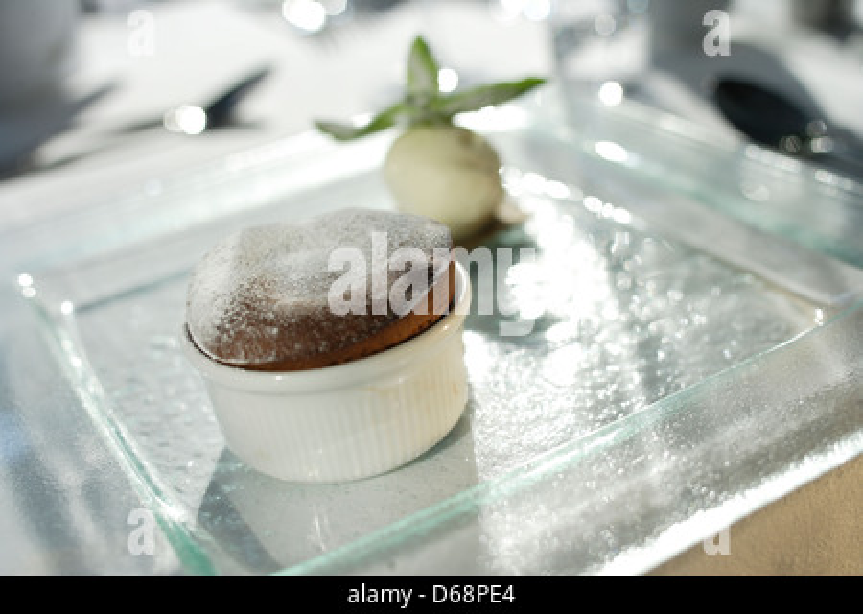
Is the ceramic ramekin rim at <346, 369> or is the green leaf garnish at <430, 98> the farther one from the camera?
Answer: The green leaf garnish
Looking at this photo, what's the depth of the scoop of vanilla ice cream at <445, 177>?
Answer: 56.3 cm
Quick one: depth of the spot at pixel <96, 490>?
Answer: 44.0 cm
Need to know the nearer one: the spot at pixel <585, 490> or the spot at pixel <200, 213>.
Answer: The spot at pixel <585, 490>
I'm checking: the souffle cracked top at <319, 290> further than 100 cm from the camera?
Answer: No
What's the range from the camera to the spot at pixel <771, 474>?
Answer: 41.6 cm
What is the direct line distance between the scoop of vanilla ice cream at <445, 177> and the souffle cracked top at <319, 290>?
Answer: 14.0 cm
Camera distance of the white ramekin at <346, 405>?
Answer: 43.9 cm
